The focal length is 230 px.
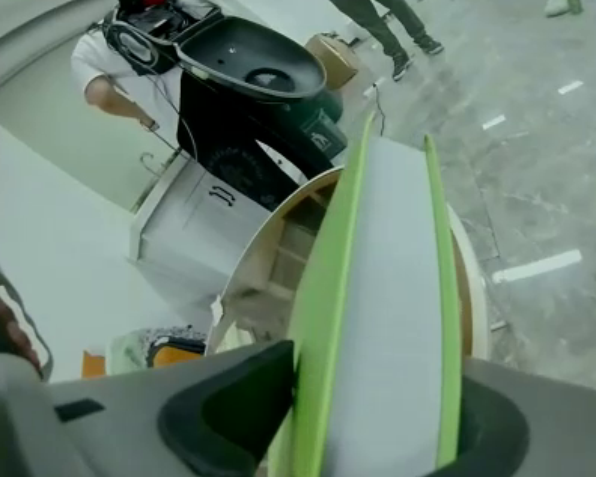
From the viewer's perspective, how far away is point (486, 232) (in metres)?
0.490

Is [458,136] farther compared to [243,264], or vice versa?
[458,136]

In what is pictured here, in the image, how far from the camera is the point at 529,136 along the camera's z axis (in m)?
0.453

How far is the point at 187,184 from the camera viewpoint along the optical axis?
0.975 metres

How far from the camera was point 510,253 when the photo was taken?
1.357ft

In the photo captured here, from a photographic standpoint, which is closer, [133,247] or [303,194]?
[303,194]

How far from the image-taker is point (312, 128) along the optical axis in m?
1.391

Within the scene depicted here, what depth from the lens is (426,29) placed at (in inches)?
56.76

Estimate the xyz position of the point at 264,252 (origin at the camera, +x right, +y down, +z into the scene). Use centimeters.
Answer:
(-8.8, 3.5, 59.6)

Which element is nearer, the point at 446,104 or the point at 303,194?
the point at 303,194

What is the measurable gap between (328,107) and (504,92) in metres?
1.530

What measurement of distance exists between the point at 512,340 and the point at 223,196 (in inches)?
46.68

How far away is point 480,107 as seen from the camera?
2.164ft

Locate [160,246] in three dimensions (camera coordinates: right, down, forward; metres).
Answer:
(-0.573, 0.032, 0.905)

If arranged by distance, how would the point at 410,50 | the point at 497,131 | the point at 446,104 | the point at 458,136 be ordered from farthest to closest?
the point at 410,50, the point at 446,104, the point at 458,136, the point at 497,131

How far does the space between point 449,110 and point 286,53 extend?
749 mm

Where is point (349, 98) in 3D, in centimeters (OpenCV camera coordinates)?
(46.7, -138.0, 197.3)

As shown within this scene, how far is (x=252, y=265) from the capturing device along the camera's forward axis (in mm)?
597

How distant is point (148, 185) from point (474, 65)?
7.016 ft

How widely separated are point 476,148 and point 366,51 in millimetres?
3050

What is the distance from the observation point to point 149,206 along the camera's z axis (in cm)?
83.7

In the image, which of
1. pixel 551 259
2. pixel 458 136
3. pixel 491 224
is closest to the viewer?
pixel 551 259

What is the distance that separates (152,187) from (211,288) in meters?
0.868
